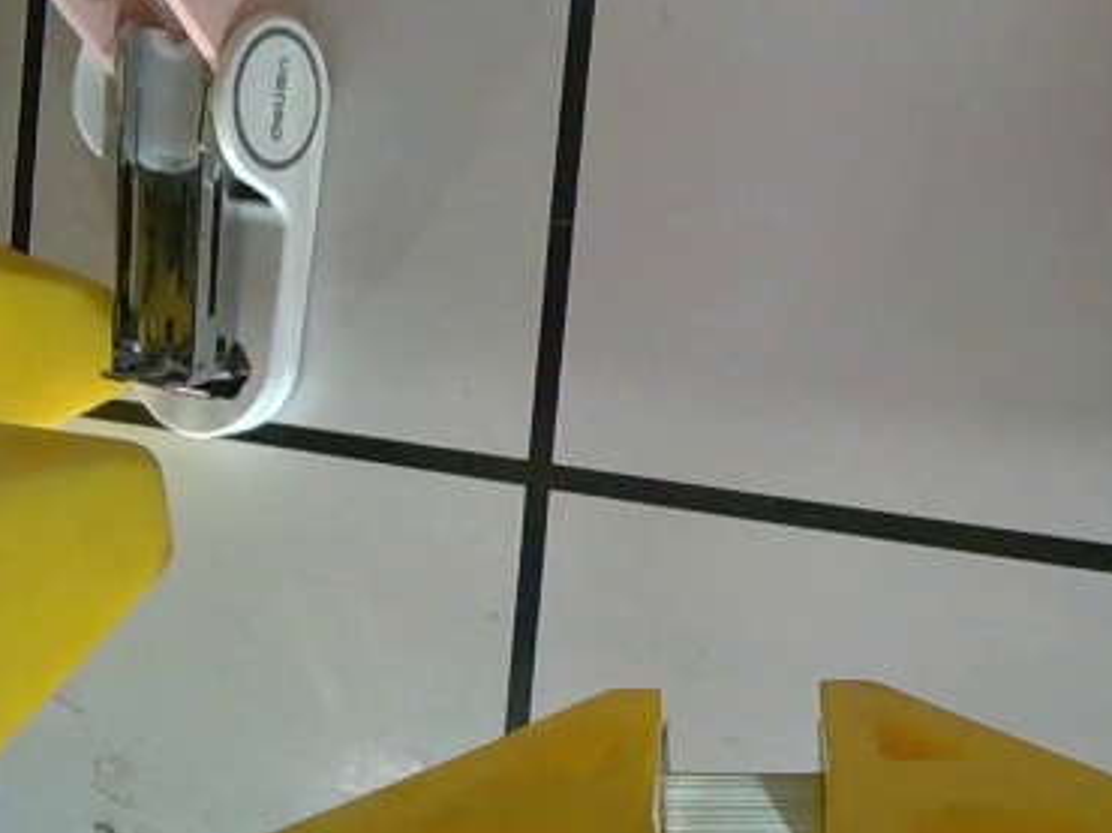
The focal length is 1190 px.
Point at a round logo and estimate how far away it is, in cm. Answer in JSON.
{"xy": [278, 85], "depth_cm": 17.3}
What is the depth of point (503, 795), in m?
0.073
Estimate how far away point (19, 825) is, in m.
0.207
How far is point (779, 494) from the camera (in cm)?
17.2
